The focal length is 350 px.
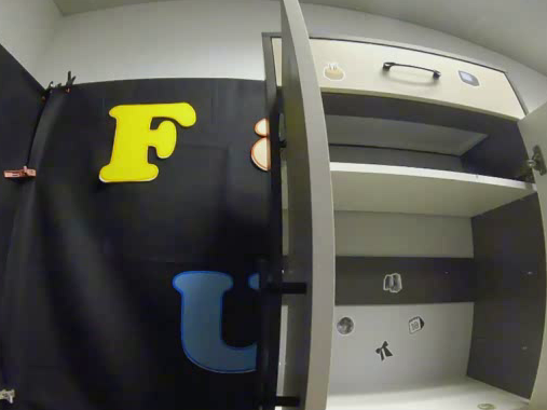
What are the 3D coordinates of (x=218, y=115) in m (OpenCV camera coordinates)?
(-0.164, -0.328, 1.069)

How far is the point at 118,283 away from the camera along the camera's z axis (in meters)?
0.84

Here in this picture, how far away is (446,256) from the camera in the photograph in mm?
761

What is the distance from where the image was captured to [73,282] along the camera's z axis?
0.79 metres

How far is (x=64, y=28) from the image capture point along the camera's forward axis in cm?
128.7

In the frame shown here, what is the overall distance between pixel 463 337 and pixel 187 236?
0.80m

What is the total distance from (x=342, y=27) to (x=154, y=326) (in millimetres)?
1527

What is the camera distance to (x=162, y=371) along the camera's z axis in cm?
80.7

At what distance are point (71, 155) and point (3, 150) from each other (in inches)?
8.60

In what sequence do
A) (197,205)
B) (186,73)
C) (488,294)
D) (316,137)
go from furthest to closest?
(186,73) > (197,205) > (488,294) > (316,137)

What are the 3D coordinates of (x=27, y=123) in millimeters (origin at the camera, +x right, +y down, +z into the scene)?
(-709, -321, 826)

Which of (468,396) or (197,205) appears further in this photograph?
(197,205)

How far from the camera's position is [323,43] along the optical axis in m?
0.61

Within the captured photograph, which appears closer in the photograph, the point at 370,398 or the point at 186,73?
the point at 370,398

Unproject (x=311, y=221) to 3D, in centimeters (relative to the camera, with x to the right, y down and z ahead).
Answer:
(2.6, 1.2, 23.4)

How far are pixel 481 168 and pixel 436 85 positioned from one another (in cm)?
28.2

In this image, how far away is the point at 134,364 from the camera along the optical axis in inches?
30.99

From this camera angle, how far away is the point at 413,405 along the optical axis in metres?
0.52

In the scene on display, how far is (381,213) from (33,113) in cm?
104.1

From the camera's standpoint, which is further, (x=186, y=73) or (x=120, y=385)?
(x=186, y=73)

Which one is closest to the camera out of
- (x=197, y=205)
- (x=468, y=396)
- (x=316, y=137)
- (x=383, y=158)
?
(x=316, y=137)

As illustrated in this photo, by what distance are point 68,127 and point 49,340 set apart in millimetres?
739

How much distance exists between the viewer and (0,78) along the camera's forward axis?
2.229 feet
